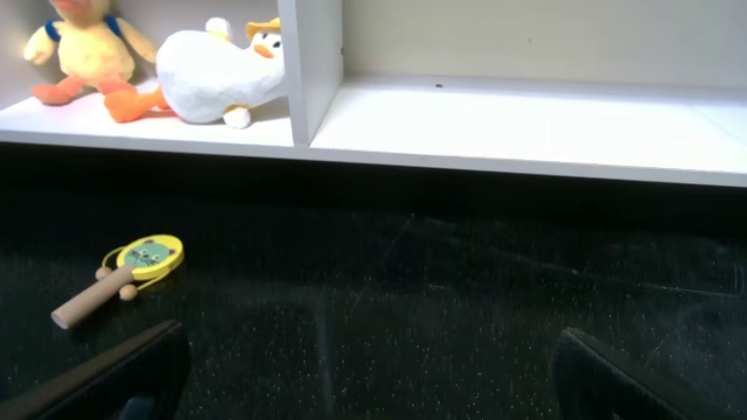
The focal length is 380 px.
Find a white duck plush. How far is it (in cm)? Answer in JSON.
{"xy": [222, 79], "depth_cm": 30.8}
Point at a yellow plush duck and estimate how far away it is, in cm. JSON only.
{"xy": [89, 34], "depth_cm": 37.4}
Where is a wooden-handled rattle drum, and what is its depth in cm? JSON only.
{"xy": [148, 258], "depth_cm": 31.6}
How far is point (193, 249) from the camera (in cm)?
34.3
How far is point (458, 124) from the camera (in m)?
0.35
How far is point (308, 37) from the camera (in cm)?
30.2
